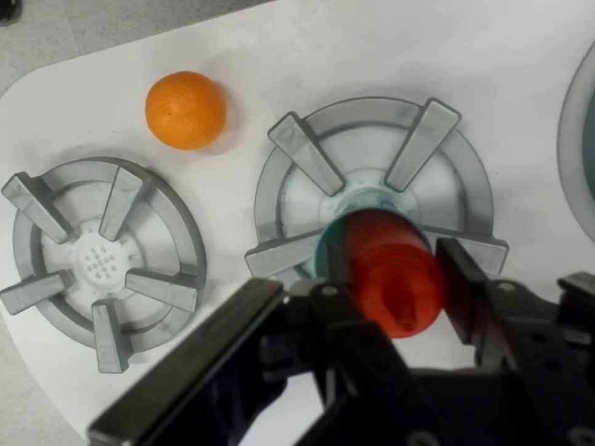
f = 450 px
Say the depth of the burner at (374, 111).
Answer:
23.7 cm
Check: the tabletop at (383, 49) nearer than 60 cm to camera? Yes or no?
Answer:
Yes
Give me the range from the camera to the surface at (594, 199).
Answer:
22.7 cm
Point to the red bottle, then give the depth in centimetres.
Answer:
(395, 282), 14.8 cm
